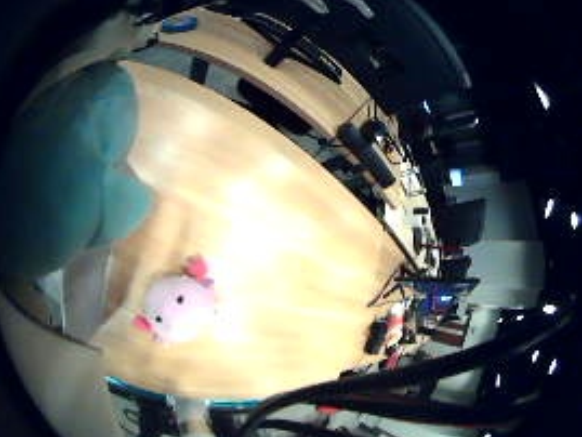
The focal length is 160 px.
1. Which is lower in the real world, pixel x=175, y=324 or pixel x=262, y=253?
pixel x=262, y=253
